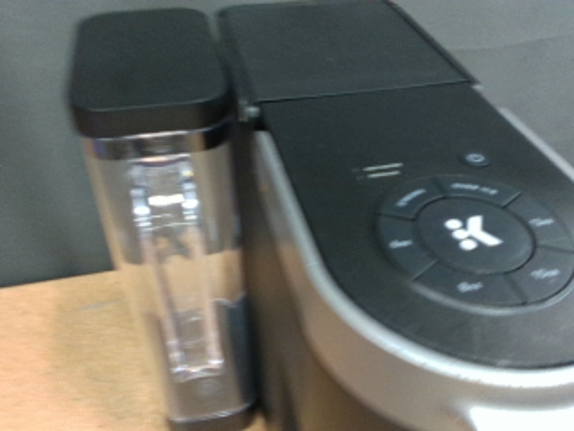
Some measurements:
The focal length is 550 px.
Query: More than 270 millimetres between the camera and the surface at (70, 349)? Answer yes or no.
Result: yes
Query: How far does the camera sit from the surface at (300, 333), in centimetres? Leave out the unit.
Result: 21.0
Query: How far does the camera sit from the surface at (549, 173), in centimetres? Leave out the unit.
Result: 21.8
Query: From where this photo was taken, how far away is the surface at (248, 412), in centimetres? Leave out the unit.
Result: 44.7
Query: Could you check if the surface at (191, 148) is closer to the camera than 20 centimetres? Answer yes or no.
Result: no
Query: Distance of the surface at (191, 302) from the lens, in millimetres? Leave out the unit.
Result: 289
